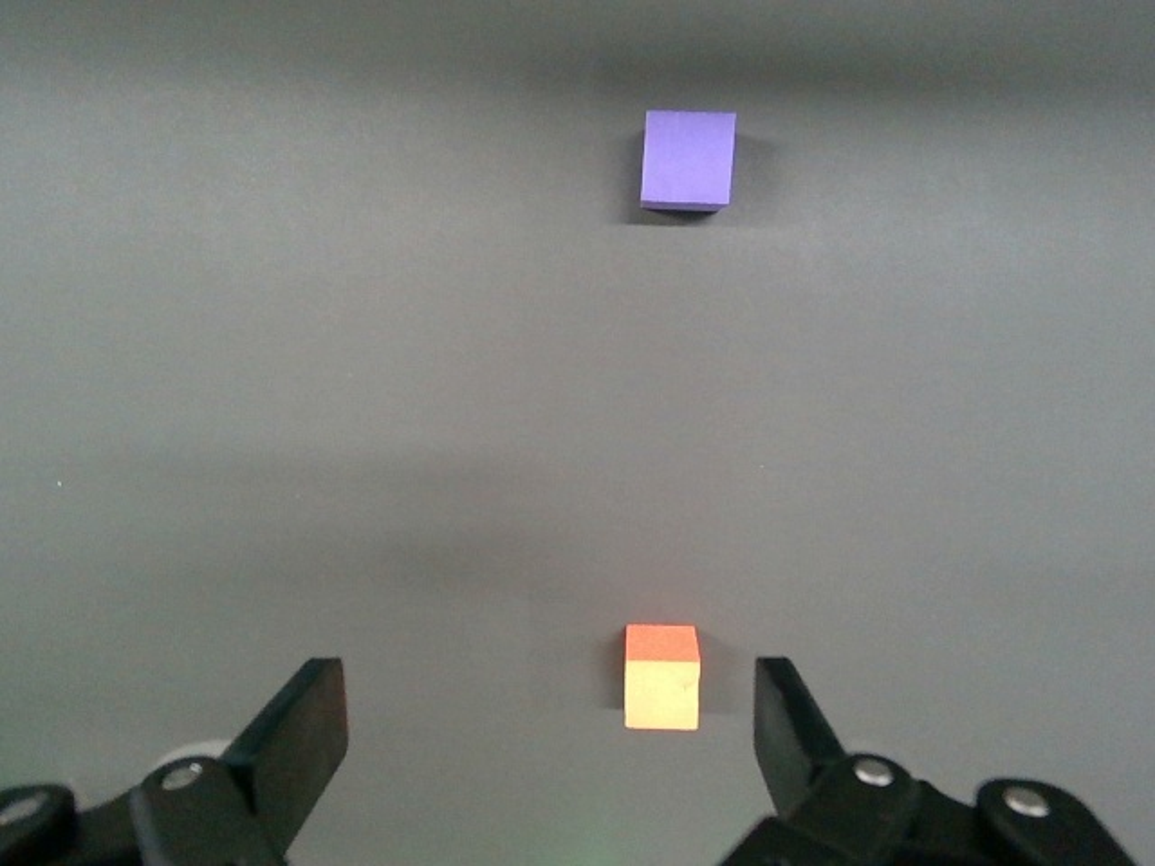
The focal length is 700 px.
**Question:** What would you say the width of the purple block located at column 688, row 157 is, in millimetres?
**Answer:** 61 mm, roughly.

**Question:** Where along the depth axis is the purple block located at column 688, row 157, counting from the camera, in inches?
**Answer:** Approximately 19.0 in.

